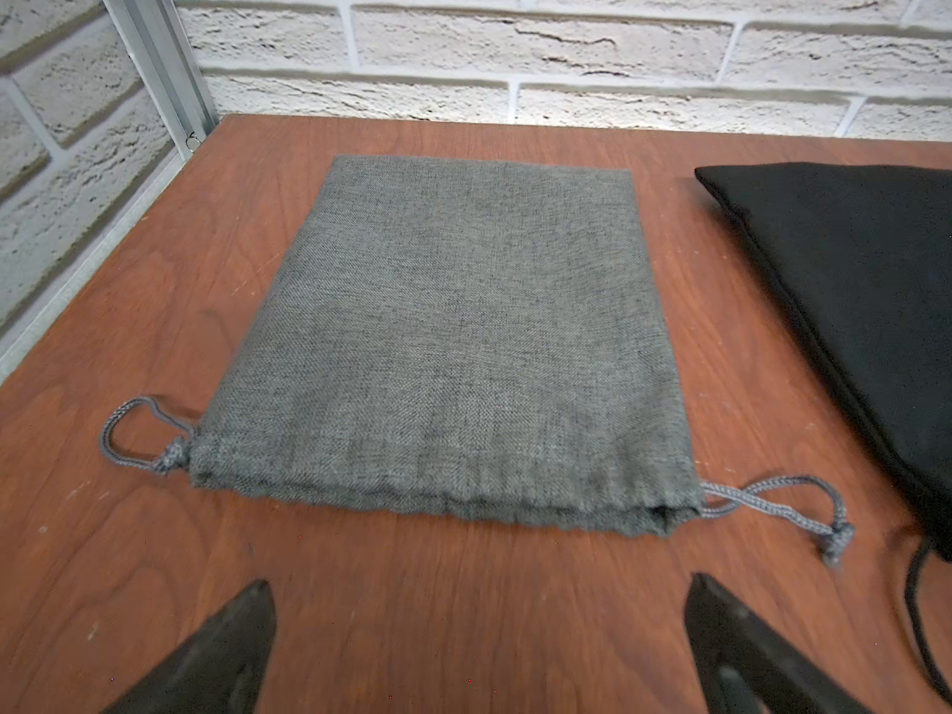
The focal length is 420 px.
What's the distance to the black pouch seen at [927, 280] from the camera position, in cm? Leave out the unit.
21.3

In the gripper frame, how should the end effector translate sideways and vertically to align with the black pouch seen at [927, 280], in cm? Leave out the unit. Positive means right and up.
(22.8, 2.5)

